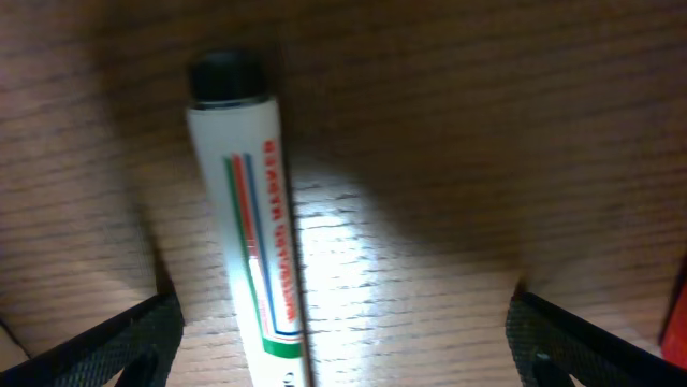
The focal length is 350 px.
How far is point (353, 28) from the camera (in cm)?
6.6
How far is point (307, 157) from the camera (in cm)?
7.7
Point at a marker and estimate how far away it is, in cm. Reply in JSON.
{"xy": [234, 109], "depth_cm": 6.1}
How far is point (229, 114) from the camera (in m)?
0.061
